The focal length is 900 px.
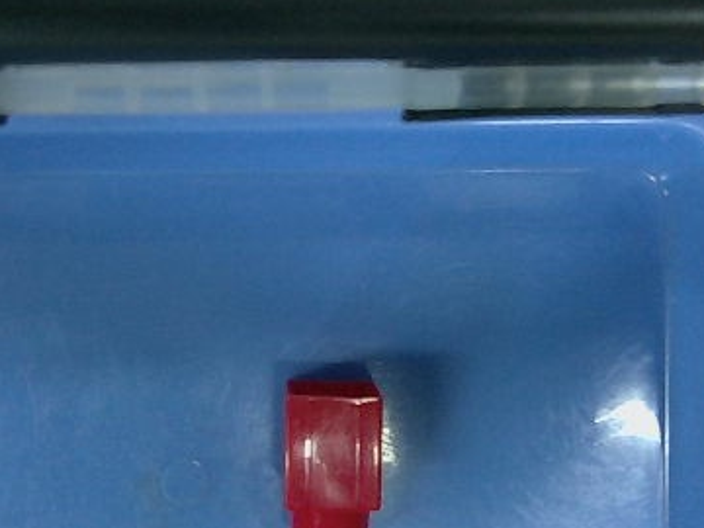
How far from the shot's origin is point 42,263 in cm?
30.5

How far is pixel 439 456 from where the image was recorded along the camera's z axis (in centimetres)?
31.7

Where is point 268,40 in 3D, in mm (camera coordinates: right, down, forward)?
(-13, -35, 142)

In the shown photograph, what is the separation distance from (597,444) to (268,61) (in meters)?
0.23

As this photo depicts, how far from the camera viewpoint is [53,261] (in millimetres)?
306

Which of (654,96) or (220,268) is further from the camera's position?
(220,268)

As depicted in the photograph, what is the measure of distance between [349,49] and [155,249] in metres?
0.18

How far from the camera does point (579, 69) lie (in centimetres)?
15.0

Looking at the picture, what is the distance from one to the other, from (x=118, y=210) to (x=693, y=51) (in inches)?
8.25

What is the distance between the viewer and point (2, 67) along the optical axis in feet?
0.47

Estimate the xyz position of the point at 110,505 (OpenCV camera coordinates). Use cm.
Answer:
(-8.4, 8.4, 30.9)

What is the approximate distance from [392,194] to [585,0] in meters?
0.17

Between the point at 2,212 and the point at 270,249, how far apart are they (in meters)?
0.09

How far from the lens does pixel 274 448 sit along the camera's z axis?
313 mm

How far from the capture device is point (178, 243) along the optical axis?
1.014 ft

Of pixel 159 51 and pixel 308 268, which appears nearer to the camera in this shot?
pixel 159 51

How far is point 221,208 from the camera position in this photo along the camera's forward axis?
0.31 m

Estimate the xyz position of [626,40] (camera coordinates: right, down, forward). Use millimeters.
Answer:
(43, -35, 145)

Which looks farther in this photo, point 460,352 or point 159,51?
point 460,352

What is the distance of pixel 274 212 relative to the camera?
0.31m

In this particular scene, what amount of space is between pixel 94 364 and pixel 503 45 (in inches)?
8.23
